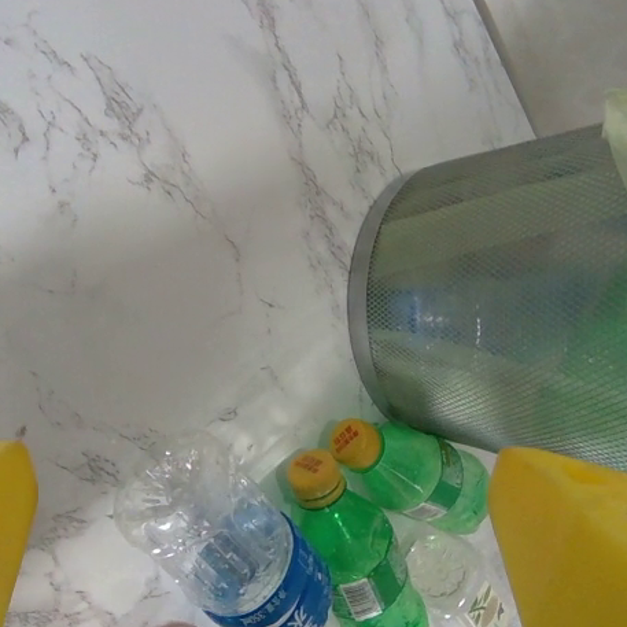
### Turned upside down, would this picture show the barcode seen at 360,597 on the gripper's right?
No

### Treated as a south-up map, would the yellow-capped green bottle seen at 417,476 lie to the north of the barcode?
No

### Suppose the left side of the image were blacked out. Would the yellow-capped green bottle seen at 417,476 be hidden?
No

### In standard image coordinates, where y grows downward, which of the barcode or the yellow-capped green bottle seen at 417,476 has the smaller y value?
The yellow-capped green bottle

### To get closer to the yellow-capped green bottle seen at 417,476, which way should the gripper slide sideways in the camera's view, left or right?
Right

